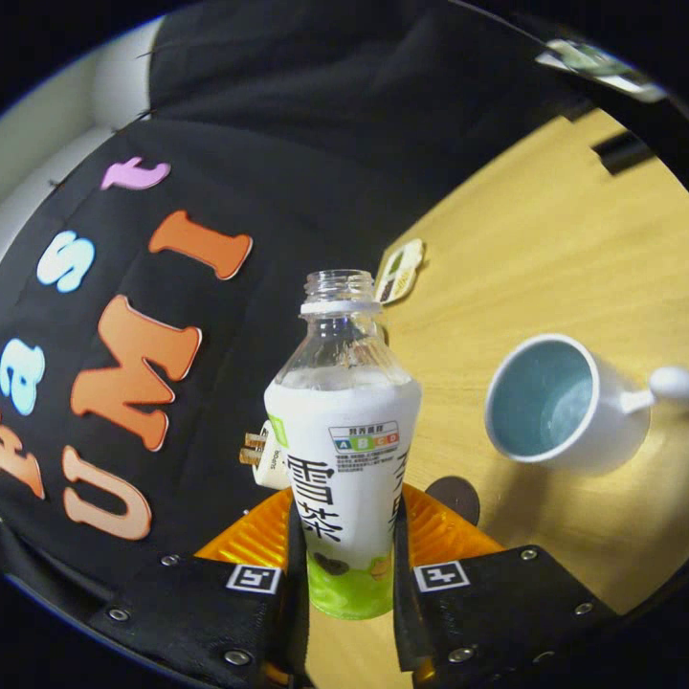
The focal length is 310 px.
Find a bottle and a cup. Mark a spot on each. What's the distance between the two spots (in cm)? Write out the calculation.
Bottle: pixel (343, 395), depth ≈ 8.6 cm
Cup: pixel (576, 436), depth ≈ 10.9 cm
Offset across the image ≈ 10.7 cm
Depth offset = 10.9 - 8.6 = 2.3 cm
Total distance = √(offset across the image² + depth offset²) = √(10.7² + 2.3²) = 10.9 cm
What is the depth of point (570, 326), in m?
0.26
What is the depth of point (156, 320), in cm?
65.9
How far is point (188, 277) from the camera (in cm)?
70.8
